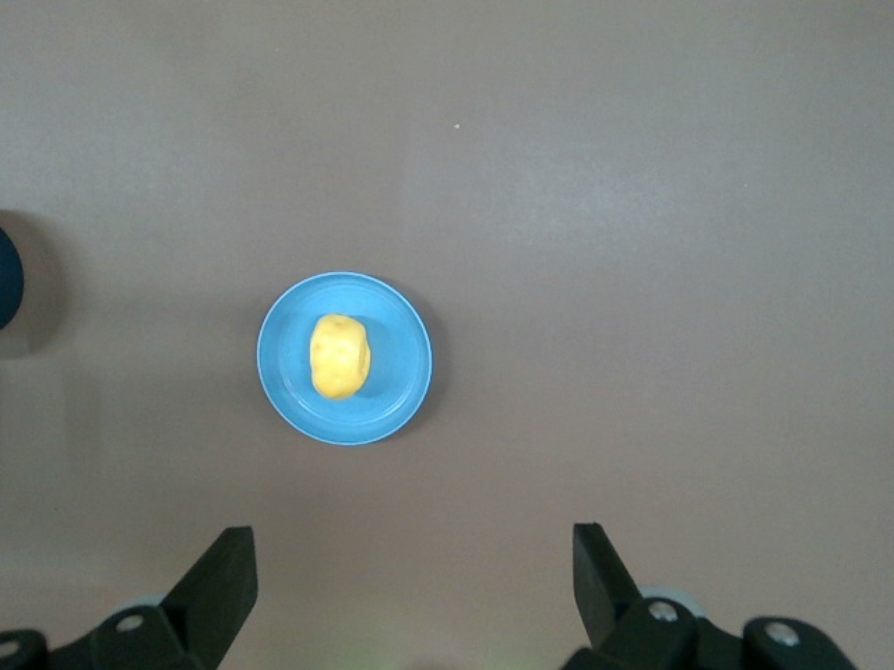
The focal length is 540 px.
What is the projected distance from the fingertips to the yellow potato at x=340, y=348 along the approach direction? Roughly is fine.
Roughly 40 centimetres.
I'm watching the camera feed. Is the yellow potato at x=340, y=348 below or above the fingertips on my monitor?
Above.
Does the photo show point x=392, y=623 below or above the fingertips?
Below.
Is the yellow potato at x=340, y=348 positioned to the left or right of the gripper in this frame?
Left.
